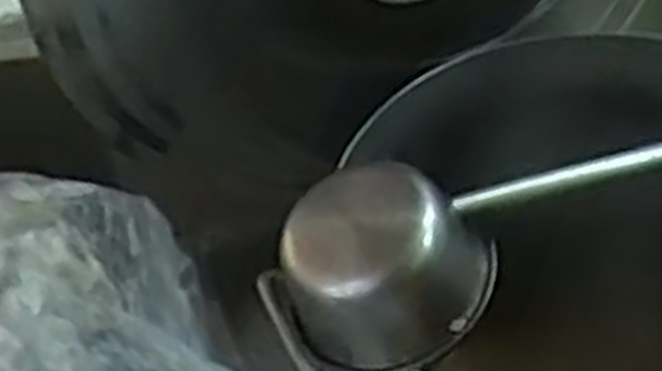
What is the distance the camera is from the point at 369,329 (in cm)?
70.0

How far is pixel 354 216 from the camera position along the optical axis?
27.64 inches

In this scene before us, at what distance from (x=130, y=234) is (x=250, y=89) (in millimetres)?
214

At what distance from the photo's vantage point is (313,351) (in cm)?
74.9

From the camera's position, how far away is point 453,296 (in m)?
0.709

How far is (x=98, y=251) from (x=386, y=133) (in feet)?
0.874

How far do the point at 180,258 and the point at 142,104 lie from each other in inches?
5.31

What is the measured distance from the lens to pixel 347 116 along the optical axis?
3.156ft

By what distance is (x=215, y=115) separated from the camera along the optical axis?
93.4 centimetres

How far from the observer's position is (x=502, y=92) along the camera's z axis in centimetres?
91.7

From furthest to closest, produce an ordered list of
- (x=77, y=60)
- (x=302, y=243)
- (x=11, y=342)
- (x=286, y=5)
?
(x=286, y=5) → (x=77, y=60) → (x=302, y=243) → (x=11, y=342)

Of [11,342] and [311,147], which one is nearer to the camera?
[11,342]

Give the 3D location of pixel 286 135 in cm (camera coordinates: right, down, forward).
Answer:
(-3.6, -4.1, 96.2)

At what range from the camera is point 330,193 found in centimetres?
70.9

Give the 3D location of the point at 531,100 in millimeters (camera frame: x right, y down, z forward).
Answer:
(160, -68, 927)

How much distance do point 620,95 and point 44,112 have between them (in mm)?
475

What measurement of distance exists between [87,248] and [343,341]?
0.164 meters

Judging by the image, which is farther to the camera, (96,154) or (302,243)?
(96,154)

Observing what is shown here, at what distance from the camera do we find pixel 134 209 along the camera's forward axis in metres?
0.764

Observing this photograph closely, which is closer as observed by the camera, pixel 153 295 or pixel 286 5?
pixel 153 295

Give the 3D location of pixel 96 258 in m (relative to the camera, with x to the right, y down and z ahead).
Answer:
(-0.139, 0.044, 0.708)

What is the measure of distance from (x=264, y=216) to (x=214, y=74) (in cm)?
15.6

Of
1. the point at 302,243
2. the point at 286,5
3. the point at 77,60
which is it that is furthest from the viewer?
the point at 286,5
